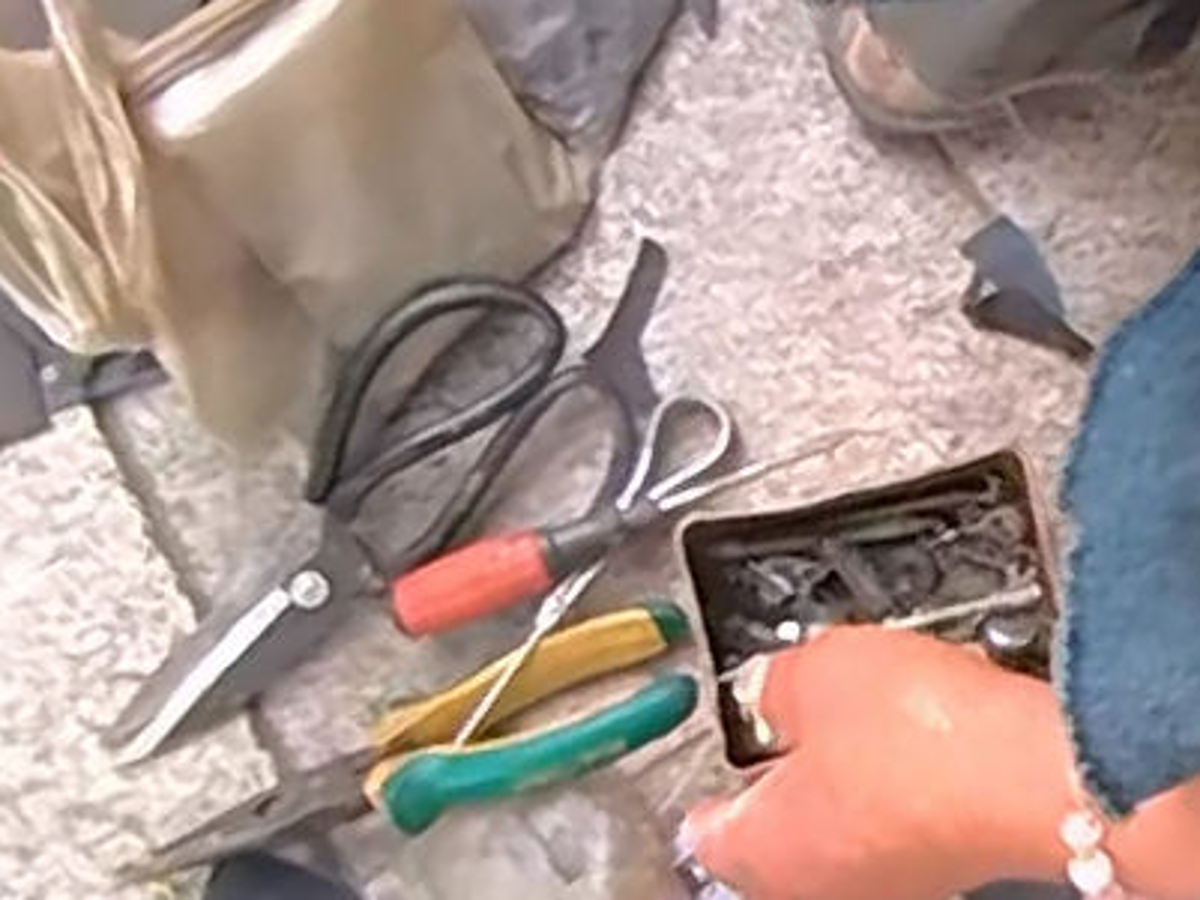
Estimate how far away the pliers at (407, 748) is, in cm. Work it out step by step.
Opposite edges: (144, 881), (684, 611)
Real size across the view ~ 18.9 cm
Size in pixels = sqrt((684 - 144)**2 + (881 - 611)**2) = 604 px
Focal length ~ 1710 px
Distance from the camera = focal length * real size / size in pixels = 1710 * 18.9 / 604 = 53.5 cm
